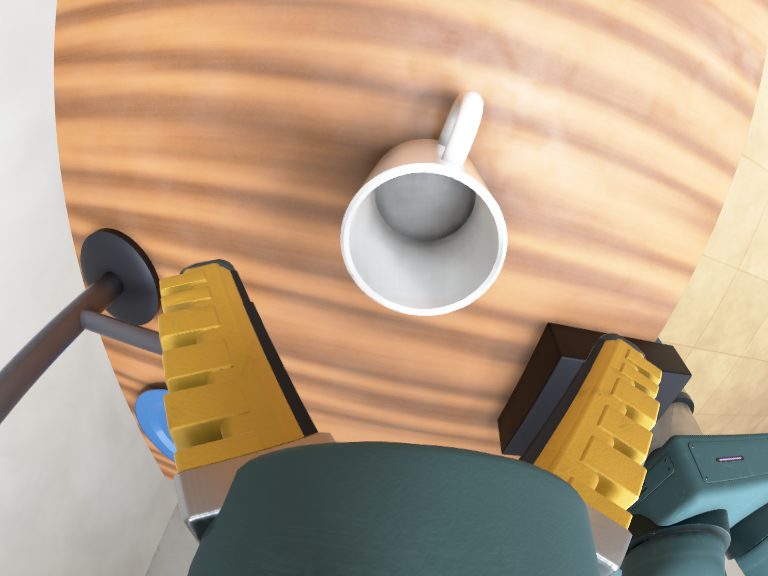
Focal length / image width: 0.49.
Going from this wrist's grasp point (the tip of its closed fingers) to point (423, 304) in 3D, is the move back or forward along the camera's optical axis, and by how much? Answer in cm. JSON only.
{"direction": "forward", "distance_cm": 8.4}

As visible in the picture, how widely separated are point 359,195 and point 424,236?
0.341 ft

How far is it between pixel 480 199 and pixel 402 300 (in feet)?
0.265

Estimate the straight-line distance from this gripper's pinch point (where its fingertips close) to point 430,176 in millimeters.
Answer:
154

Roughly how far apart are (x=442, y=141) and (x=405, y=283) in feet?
0.286

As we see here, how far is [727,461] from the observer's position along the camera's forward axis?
29.8 cm

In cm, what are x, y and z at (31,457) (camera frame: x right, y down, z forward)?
(-98.9, 47.6, 66.1)

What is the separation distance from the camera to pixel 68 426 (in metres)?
0.837

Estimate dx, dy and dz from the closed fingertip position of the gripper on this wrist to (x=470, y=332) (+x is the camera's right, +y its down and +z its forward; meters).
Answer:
(0.062, 0.022, 0.193)

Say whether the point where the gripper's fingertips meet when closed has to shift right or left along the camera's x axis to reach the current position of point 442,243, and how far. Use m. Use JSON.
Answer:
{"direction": "right", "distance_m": 0.030}

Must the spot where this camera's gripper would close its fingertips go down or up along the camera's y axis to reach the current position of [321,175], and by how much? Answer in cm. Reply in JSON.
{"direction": "up", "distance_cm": 9.4}

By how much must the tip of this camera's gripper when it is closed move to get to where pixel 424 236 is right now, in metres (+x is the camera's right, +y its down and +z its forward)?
(0.018, -0.052, 0.147)

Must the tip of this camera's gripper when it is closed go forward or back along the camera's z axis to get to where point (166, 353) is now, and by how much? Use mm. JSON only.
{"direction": "back", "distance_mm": 47}

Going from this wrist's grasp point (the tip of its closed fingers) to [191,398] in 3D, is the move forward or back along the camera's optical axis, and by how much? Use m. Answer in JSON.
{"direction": "back", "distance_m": 0.055}

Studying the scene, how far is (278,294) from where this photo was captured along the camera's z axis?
0.311 metres

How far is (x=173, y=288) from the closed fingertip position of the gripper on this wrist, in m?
0.073

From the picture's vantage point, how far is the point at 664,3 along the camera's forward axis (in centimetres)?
15.5

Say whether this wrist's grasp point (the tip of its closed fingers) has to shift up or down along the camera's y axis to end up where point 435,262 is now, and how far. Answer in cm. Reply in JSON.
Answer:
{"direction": "up", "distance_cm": 3.2}

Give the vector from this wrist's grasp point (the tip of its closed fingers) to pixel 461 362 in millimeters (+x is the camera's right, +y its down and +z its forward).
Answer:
(58, 51, 211)

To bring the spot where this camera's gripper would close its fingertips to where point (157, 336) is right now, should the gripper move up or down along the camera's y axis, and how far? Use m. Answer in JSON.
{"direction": "down", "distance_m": 0.022}
